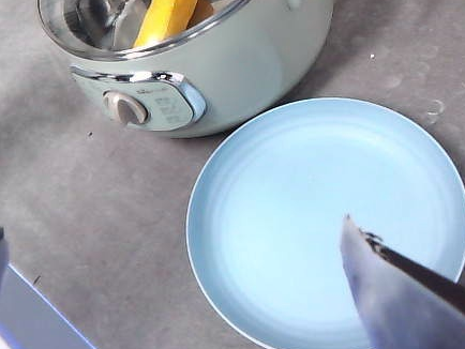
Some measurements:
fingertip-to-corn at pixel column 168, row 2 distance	34.9 cm
